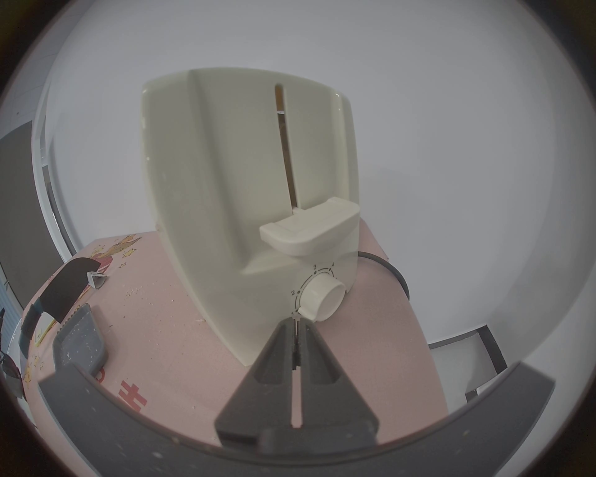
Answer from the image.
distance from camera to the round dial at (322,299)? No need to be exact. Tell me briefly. Somewhere near 8 centimetres.
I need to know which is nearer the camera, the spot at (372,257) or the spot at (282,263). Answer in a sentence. It's the spot at (282,263).
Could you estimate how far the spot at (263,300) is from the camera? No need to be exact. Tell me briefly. Looks like 8 centimetres.
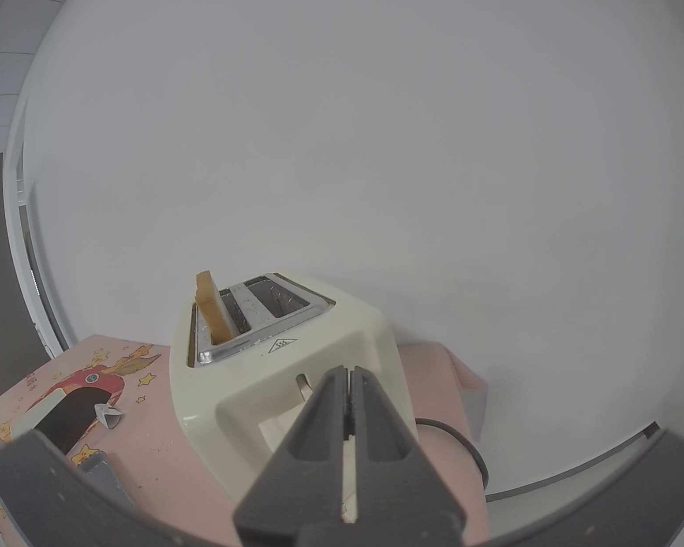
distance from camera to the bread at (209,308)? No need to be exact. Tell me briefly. Somewhere near 13 centimetres.
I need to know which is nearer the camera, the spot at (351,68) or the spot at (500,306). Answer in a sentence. It's the spot at (351,68).
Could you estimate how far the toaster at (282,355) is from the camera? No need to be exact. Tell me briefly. Looks like 10 centimetres.
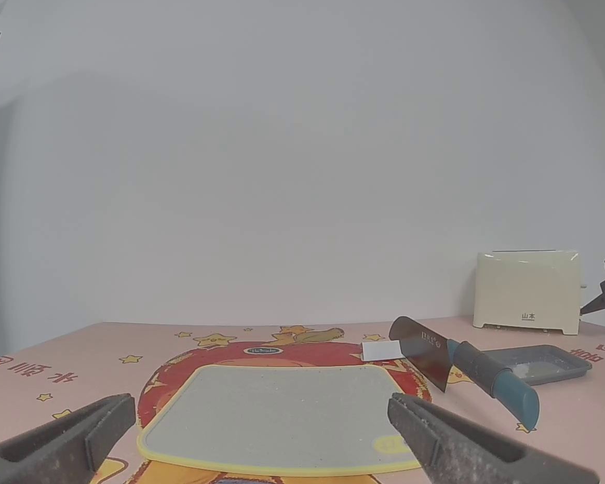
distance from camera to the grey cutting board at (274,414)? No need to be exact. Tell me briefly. Somewhere near 23 centimetres.
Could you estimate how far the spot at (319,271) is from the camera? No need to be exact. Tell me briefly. Looks like 62 centimetres.
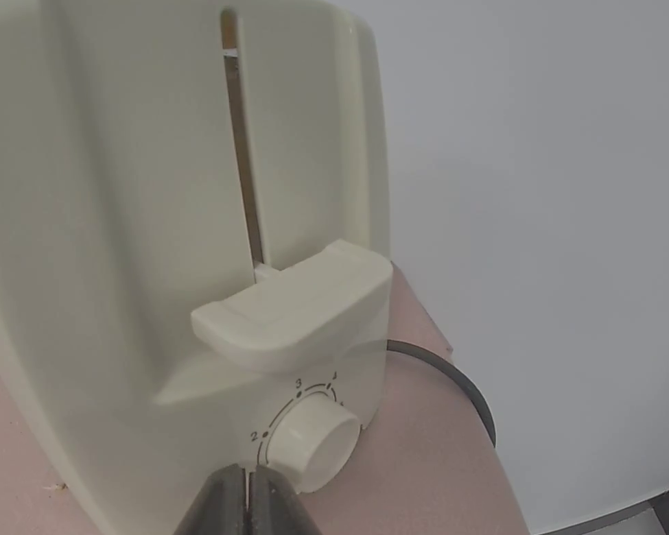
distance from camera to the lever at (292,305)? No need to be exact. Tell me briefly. Somewhere near 7 centimetres.
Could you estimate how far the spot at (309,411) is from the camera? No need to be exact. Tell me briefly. Looks like 10 centimetres.
